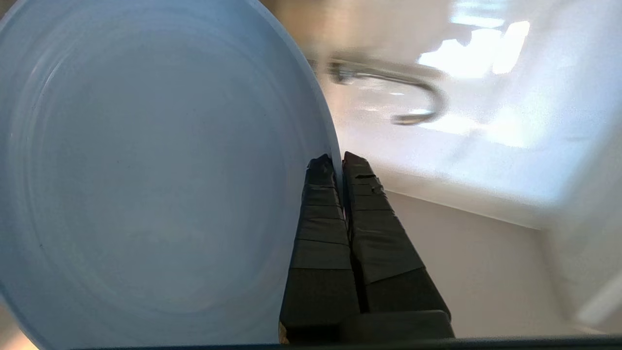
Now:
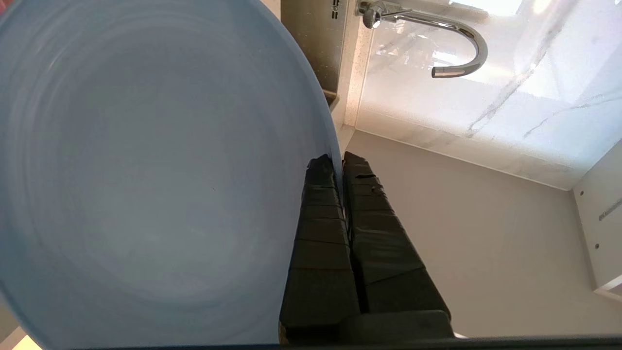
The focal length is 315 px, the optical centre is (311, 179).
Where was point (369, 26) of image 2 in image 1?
[340, 83]
